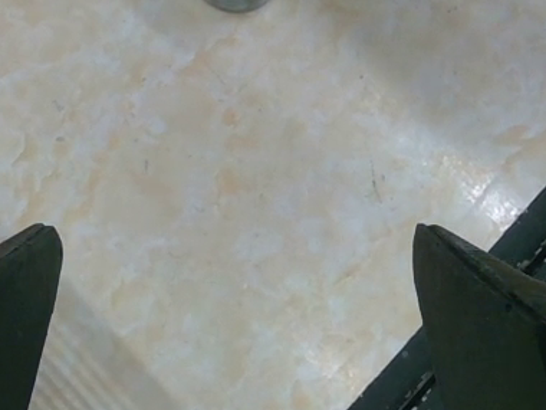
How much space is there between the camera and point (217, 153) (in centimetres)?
46.7

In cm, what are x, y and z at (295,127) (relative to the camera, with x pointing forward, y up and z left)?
(47.1, 5.9, -1.6)

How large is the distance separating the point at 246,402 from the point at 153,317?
9.2 cm

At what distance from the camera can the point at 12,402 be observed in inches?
4.62

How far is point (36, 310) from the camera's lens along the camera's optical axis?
0.431 ft

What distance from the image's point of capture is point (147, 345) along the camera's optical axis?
461 millimetres

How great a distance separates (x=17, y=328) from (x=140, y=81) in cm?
37.0

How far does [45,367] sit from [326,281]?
0.217m

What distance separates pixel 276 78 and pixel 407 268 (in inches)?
6.79

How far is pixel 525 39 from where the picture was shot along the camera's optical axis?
1.579 feet

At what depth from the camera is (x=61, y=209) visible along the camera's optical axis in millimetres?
460

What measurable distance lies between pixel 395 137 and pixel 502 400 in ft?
1.257

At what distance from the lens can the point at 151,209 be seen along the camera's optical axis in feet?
1.521

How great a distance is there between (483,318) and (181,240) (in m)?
0.368

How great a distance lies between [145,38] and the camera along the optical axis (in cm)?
46.7

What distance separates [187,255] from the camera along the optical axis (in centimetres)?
46.4

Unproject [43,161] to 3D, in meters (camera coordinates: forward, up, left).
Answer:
(0.460, 0.033, 0.175)

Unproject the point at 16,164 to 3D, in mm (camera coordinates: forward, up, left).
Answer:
(459, 31, 196)
